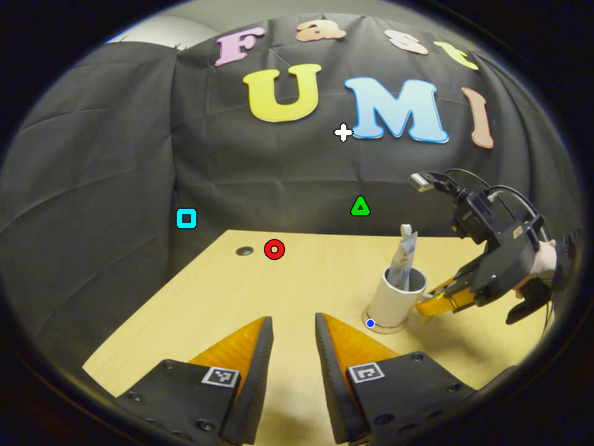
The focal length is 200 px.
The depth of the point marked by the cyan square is 98 cm.
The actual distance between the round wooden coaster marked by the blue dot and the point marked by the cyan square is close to 104 cm.
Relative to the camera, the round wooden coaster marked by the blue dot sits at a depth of 33 cm.
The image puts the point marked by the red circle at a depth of 64 cm.
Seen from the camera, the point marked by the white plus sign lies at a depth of 71 cm.
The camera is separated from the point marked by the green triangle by 78 cm.
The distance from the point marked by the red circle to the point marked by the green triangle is 40 cm.
